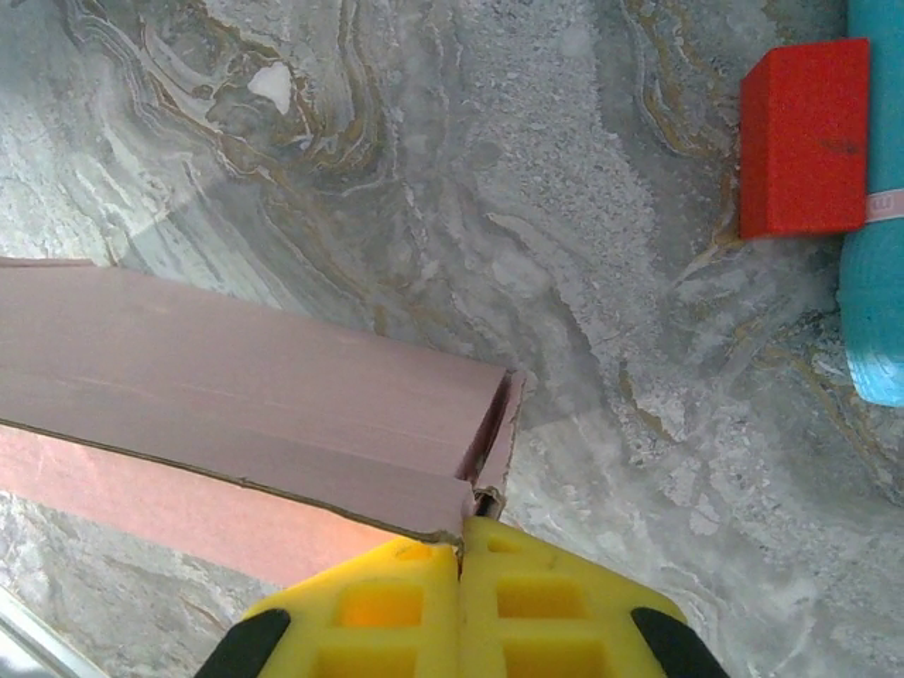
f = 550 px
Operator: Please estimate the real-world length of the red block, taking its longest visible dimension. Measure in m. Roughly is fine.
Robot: 0.06 m
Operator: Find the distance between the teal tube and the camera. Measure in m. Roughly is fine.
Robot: 0.18 m
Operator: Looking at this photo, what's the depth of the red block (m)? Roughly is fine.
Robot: 0.18 m
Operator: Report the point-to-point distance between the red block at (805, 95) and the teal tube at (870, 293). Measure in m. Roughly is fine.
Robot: 0.07 m
